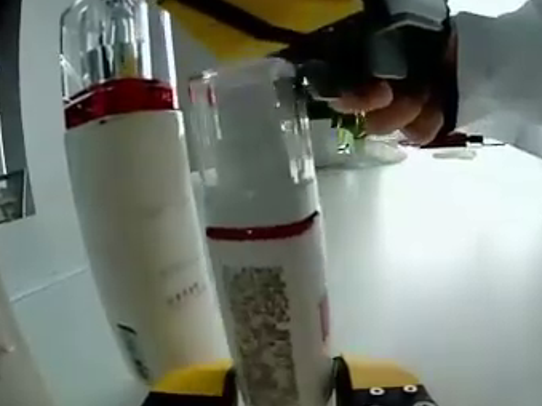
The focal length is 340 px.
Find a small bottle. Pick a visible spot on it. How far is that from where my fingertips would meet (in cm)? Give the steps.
Where the fingertips would meet: pixel (266, 335), depth ≈ 12.4 cm
Small bottle: pixel (251, 125), depth ≈ 7.1 cm
Ahead = object depth − fingertip depth = 7.1 − 12.4 = -5.3 cm
Right of the fingertips ≈ -0.2 cm
Down from the fingertips ≈ -6.7 cm
Total distance = √(ahead² + right² + down²) = √((-5.3)² + (-0.2)² + (-6.7)²) = 8.5 cm
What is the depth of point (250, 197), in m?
0.074
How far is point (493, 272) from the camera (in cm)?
19.1
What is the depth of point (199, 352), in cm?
12.2
